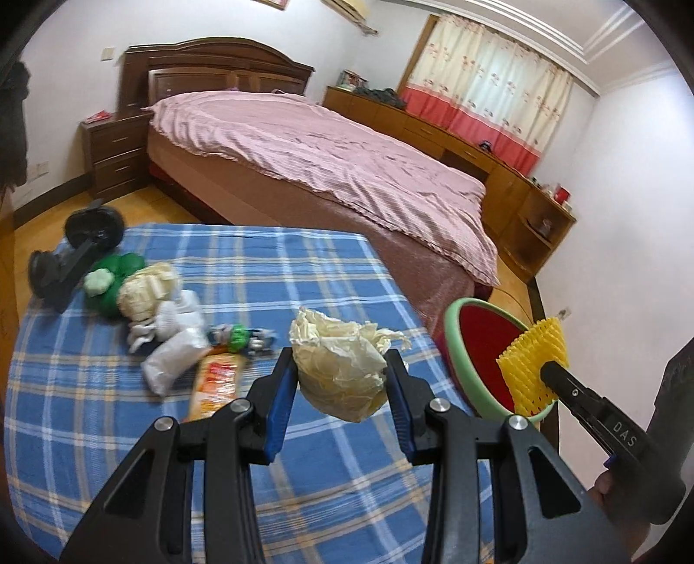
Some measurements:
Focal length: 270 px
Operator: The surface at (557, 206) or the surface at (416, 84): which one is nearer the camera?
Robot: surface at (557, 206)
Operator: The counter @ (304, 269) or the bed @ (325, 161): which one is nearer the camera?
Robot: counter
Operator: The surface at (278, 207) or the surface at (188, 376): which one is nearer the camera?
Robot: surface at (188, 376)
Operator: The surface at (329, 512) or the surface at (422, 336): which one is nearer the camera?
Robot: surface at (329, 512)
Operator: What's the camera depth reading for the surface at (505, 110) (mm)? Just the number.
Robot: 2194
